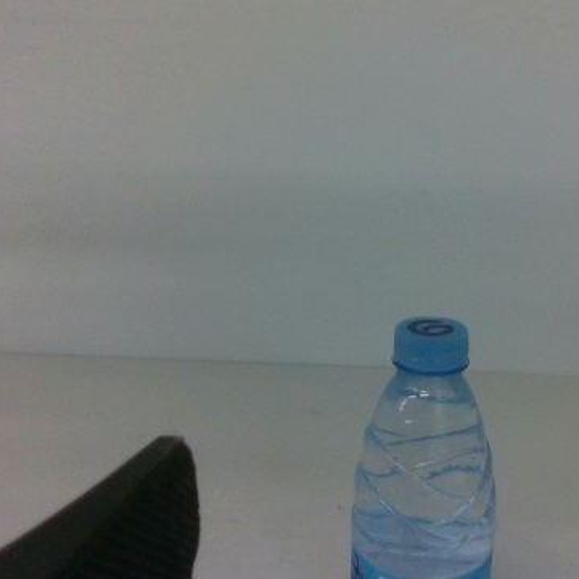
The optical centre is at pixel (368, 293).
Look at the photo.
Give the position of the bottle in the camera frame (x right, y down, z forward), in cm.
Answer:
(2.3, 7.5, 29.8)
